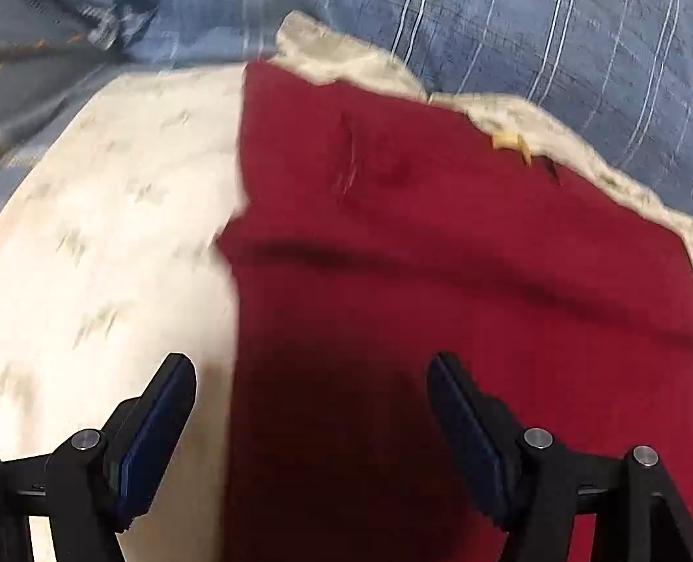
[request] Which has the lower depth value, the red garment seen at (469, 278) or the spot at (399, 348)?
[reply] The spot at (399, 348)
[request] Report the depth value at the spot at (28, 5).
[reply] About 18.9 cm
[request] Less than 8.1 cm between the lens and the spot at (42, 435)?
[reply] Nope
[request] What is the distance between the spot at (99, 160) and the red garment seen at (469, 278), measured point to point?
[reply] About 22.0 cm
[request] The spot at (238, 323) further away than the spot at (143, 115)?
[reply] Nope
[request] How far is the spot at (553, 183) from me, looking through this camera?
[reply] About 31.0 cm
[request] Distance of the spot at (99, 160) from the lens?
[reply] About 19.8 cm
